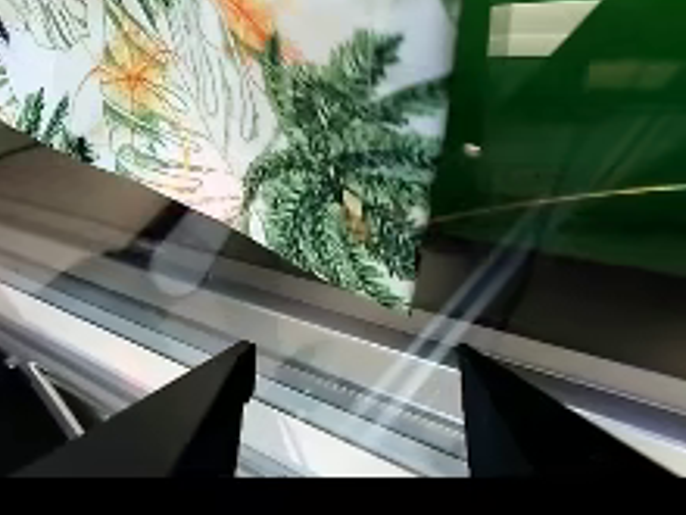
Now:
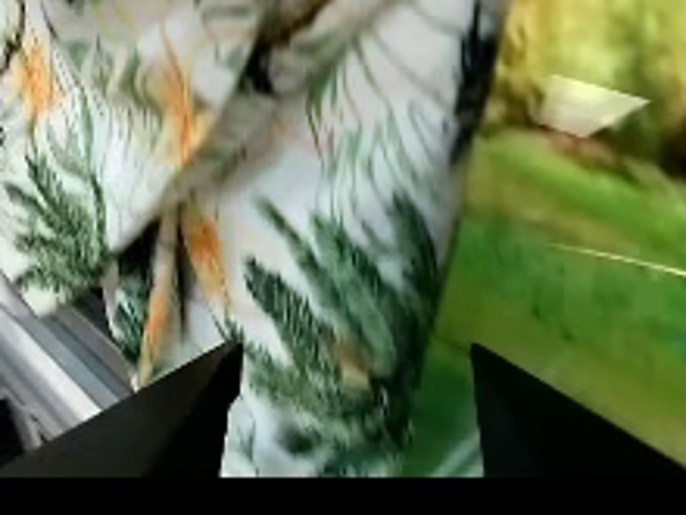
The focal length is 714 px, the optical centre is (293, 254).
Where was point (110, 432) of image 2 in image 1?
on the gripper
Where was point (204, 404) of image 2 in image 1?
on the gripper
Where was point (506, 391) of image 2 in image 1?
on the gripper
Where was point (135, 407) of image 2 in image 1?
on the gripper
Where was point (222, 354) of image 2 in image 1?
on the gripper
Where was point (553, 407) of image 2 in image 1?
on the gripper
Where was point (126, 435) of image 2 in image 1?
on the gripper
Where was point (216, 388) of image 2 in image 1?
on the gripper
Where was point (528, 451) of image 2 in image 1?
on the gripper
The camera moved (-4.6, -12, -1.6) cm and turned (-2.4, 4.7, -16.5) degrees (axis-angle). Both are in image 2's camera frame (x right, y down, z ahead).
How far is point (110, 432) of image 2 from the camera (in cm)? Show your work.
Match in image 1: it moves with the camera, so can't triangulate
Depth: about 11.6 cm
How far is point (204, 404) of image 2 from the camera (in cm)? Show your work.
Match in image 1: it moves with the camera, so can't triangulate
Depth: about 13.8 cm
